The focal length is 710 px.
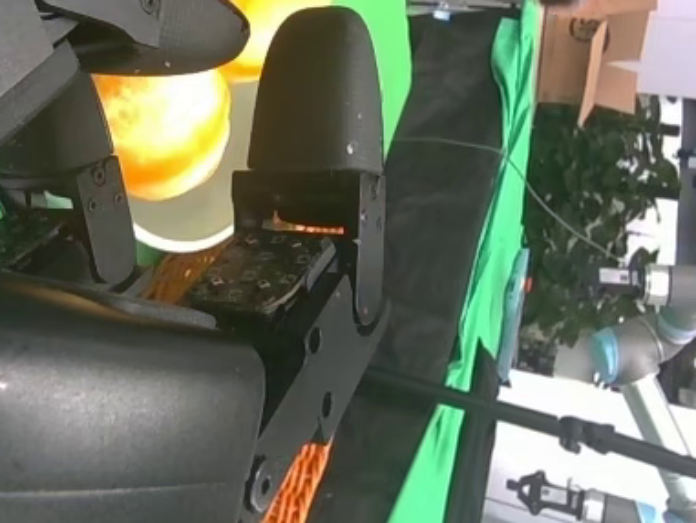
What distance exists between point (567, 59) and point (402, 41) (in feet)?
5.154

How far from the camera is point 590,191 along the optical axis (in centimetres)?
402.1

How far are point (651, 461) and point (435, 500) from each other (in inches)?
11.39

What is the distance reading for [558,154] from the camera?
4.027 metres

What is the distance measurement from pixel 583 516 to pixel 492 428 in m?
0.257

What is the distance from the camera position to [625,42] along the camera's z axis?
87.69 inches

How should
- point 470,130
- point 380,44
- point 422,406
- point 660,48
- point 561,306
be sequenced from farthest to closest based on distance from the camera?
point 561,306 > point 660,48 > point 470,130 > point 422,406 > point 380,44

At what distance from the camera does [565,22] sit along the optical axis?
83.89 inches

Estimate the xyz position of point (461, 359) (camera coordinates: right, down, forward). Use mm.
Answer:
(158, 137, 1055)

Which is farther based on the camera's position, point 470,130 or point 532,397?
point 532,397

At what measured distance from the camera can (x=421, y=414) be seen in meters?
0.940

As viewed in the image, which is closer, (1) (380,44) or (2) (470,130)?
(1) (380,44)

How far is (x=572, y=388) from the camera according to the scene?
1.949m

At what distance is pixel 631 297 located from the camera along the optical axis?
4.166 feet

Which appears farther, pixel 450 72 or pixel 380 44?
pixel 450 72

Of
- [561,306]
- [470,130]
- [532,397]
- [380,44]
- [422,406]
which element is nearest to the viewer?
[380,44]

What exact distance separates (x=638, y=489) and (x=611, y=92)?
1.277 m

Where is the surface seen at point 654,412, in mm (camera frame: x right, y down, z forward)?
(639, 311, 1599)

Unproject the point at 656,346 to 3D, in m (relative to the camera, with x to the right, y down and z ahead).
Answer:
(0.637, 0.172, 1.572)

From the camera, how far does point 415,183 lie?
1.111 meters

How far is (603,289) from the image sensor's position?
127.9 centimetres

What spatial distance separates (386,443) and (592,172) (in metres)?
3.432

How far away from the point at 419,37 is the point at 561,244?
2828mm
